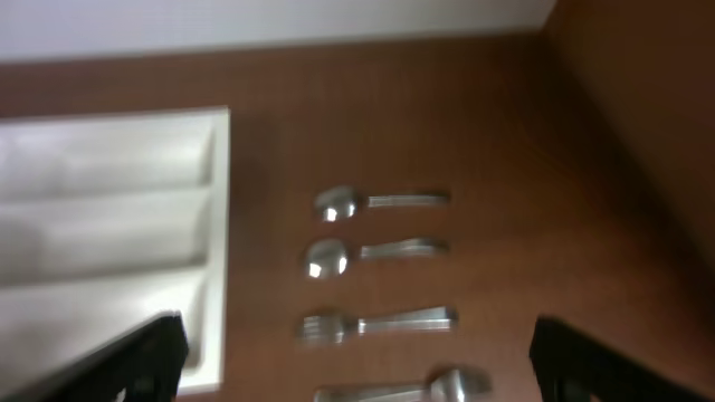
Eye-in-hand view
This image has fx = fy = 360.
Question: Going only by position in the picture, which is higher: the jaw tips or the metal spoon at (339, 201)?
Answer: The metal spoon at (339, 201).

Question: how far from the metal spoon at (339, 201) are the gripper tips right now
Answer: Approximately 39.4 centimeters.

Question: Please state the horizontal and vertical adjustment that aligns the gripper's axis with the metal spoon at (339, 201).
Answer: 2.3 centimeters left; 13.3 centimeters down.

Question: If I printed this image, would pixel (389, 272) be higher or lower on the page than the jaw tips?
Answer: Higher.

